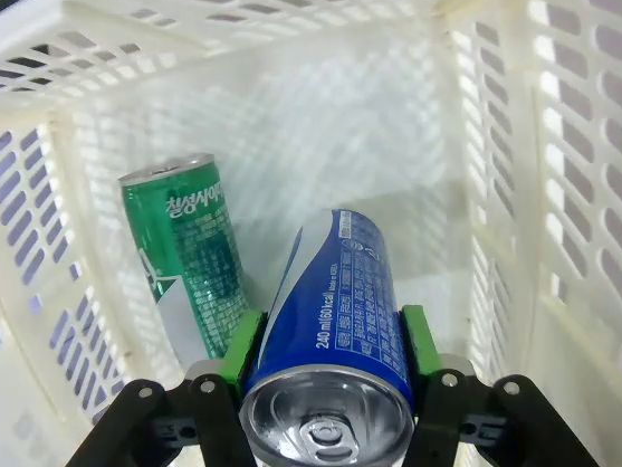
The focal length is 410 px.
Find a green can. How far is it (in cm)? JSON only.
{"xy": [175, 208], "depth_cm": 17.8}
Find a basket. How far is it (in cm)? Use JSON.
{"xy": [451, 89], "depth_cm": 19.7}
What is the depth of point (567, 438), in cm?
6.9
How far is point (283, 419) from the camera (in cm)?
10.3
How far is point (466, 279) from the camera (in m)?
0.23
